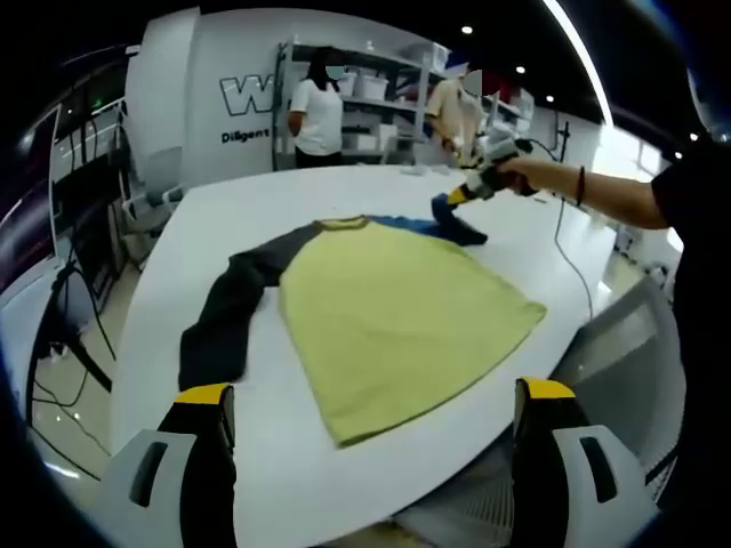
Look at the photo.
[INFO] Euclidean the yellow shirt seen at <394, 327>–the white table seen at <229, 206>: 62.7 centimeters
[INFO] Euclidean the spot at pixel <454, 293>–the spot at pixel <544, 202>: 130.9 centimeters
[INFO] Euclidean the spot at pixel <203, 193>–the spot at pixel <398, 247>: 79.8 centimeters
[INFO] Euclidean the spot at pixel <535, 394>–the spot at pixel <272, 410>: 21.5 centimeters
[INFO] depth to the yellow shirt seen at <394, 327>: 29.5 centimeters
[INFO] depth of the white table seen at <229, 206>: 62.6 centimeters
